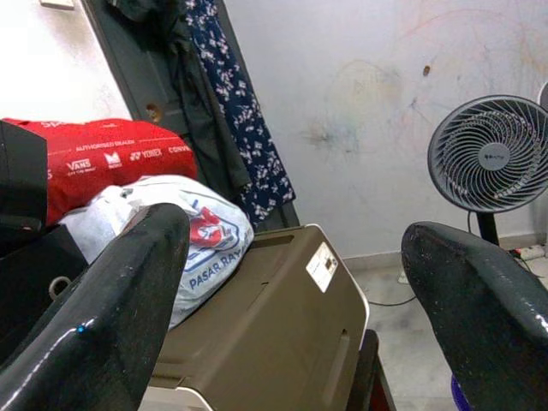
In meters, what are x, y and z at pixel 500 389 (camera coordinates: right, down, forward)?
(0.042, 0.035, 0.065)

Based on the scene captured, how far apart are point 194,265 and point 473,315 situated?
1.555 ft

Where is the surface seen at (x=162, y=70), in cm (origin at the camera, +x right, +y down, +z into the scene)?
(-36.5, -42.4, 110.5)

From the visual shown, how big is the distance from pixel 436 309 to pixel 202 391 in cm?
30.9

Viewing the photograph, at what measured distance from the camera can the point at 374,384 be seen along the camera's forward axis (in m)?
0.763

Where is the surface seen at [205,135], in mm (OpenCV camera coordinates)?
(-238, -229, 1168)

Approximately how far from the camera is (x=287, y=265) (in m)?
0.521

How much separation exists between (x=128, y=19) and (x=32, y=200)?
34.52 inches

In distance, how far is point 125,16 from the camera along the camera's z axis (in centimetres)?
100.1

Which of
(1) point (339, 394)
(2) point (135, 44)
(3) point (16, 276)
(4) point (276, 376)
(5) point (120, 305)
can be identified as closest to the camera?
(5) point (120, 305)

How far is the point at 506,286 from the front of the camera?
64 millimetres

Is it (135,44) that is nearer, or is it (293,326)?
(293,326)

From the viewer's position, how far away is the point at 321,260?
58.9 cm

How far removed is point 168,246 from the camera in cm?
8.3

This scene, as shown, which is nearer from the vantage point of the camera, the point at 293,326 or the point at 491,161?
the point at 293,326

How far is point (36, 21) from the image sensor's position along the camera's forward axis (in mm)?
760

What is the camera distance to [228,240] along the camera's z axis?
0.560m

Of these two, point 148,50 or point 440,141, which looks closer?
point 440,141

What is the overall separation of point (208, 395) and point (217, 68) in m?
1.236

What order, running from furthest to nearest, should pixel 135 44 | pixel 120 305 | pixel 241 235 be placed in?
pixel 135 44
pixel 241 235
pixel 120 305

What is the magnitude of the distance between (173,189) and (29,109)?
40.9 cm

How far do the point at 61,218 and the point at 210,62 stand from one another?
0.949 metres

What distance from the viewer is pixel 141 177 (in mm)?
611
